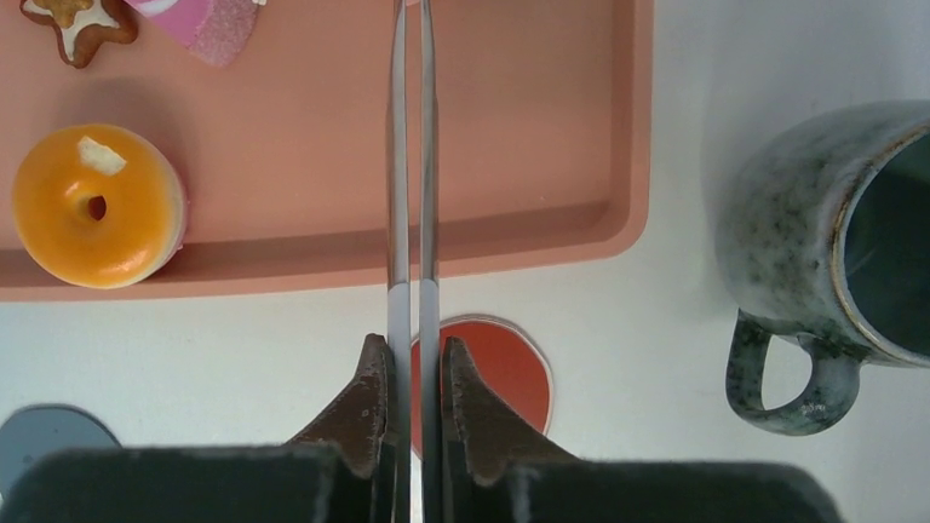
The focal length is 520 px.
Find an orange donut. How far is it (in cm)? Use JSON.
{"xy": [99, 202], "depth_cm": 22.1}
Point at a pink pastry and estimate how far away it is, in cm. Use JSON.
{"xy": [210, 21], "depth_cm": 20.3}
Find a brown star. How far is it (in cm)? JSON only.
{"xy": [89, 19], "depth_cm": 22.3}
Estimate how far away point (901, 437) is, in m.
0.255
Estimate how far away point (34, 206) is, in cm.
21.4
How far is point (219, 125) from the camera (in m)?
0.240
